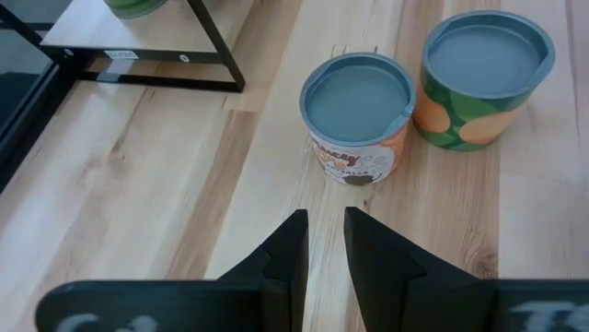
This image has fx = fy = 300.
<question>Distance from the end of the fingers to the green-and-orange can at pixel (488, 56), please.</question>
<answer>14.4 cm.</answer>
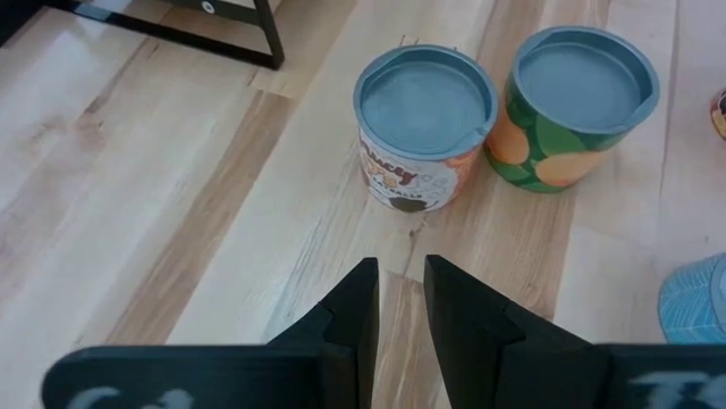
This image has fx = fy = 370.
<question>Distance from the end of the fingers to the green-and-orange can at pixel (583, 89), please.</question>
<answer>13.7 cm.</answer>
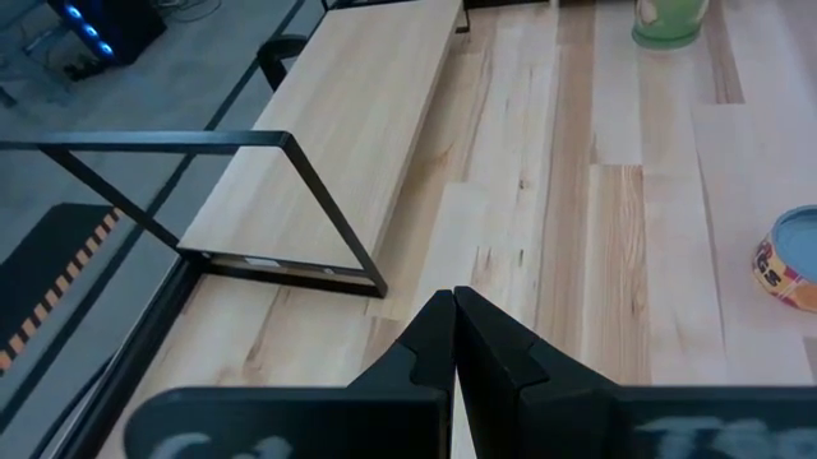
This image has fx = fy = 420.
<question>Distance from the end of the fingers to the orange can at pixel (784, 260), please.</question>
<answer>27.4 cm.</answer>
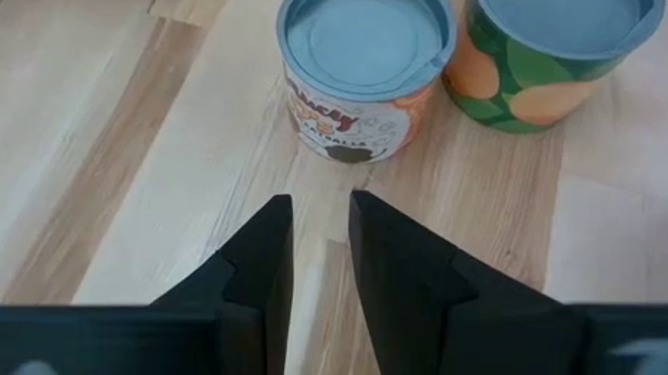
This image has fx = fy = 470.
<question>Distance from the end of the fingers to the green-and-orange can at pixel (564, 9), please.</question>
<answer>13.4 cm.</answer>
